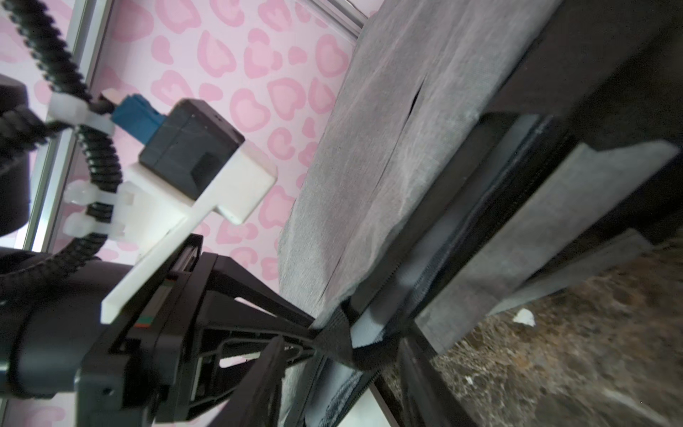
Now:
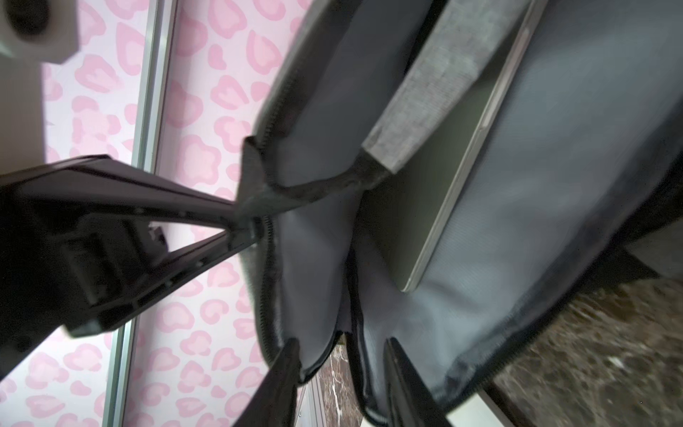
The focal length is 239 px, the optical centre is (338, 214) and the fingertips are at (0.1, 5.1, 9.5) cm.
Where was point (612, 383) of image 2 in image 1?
[465, 396]
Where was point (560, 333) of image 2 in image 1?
[440, 356]
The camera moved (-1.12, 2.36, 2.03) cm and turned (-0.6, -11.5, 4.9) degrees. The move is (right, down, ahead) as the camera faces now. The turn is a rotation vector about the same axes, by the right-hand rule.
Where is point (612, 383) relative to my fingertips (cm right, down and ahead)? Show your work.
Same point in image 1: (465, 396)
Lens distortion: small
Corrected for the turn = (465, 396) rotated by (0.6, 11.5, -4.9) degrees = (552, 404)
Shift in x = 552 - 612 = -60 px
Pixels from centre = 552 - 338 = 214 px
Depth = (focal length · move right - pixels from centre · move ahead) / shift = (239 · (-1.12) - 214 · 2.03) / (-60) = (-267.68 - 434.42) / (-60) = -702.1 / (-60) = 11.7 cm
Right of the camera ≈ 13.4 cm
Down from the camera ≈ 7.7 cm
From the fingertips = (right, down, depth) - fingertips = (13.4, 7.7, 11.7) - (0.1, 5.1, 9.5) = (13.3, 2.6, 2.2) cm
Would closing now pinch that exact spot? no
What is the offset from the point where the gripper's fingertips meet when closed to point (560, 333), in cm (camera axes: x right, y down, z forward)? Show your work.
Same point in image 1: (440, 356)
Lens distortion: small
Corrected for the turn = (440, 356) rotated by (0.6, 11.5, -4.9) degrees = (516, 357)
Shift in x = 516 - 560 = -44 px
Pixels from centre = 516 - 338 = 178 px
Depth = (focal length · move right - pixels from centre · move ahead) / shift = (239 · (-1.12) - 178 · 2.03) / (-44) = (-267.68 - 361.34) / (-44) = -629.02 / (-44) = 14.3 cm
Right of the camera ≈ 13.3 cm
Down from the camera ≈ 6.7 cm
From the fingertips = (right, down, depth) - fingertips = (13.3, 6.7, 14.3) - (0.1, 5.1, 9.5) = (13.2, 1.6, 4.8) cm
Would closing now pinch that exact spot? no
